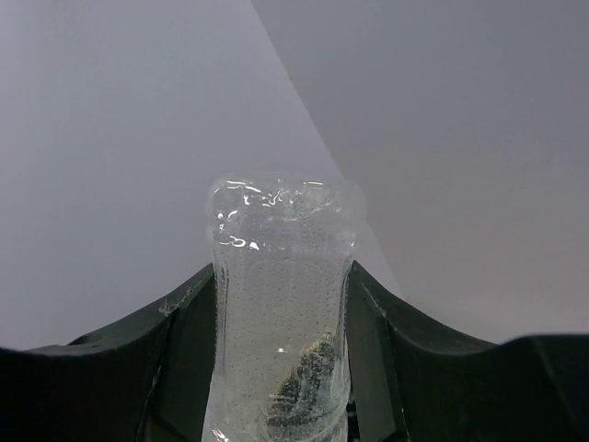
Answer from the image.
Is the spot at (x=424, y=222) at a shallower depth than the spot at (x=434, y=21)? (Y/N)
N
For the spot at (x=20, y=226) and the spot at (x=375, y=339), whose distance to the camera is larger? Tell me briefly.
The spot at (x=20, y=226) is the farther one.
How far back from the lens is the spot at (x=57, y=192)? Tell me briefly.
Close to 44.1 centimeters.
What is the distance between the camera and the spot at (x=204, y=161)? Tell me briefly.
It's 50.9 centimeters away.
